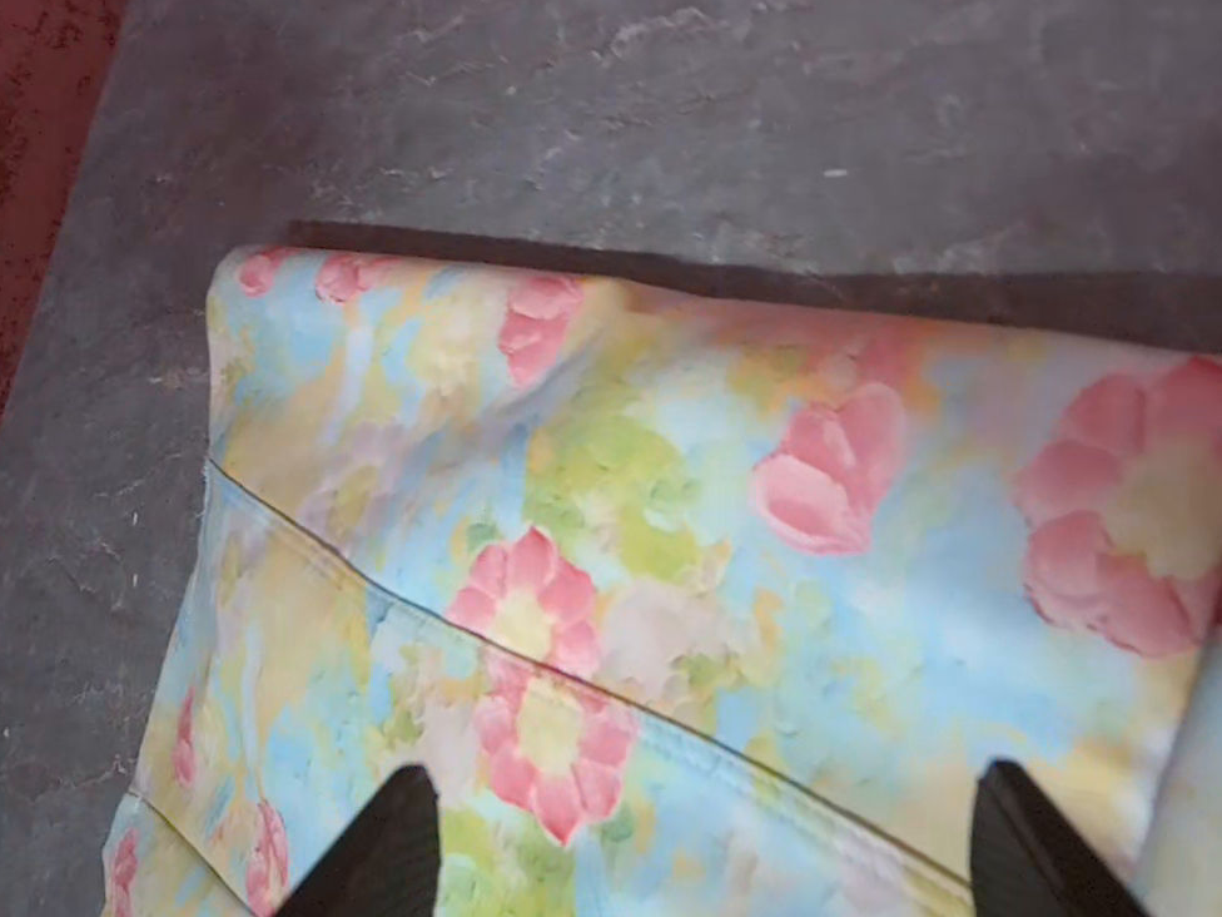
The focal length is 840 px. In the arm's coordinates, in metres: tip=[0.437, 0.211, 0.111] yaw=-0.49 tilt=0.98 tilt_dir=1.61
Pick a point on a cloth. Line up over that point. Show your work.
Cloth: pixel (674, 515)
Going straight down, the gripper lands at: (967, 757)
Offset right in the image ≈ -0.057 m
Offset up in the image ≈ 0.045 m
Image right, in the arm's axes = (cos(yaw), sin(yaw)) = (cos(-0.49), sin(-0.49)) = (0.882, -0.471)
Image up, in the arm's axes = (-sin(yaw), cos(yaw)) = (0.471, 0.882)
Move = offset right · image right + offset up · image up = -0.057 · (0.882, -0.471) + 0.045 · (0.471, 0.882) = (-0.029, 0.067) m
Goal = tip + move = (0.437, 0.211) + (-0.029, 0.067) = (0.408, 0.278) m
Distance to move = √((-0.029)² + 0.067²) = 0.073 m
Lined up before the move (within 0.02 m)? 0.073 ≥ 0.02, so no
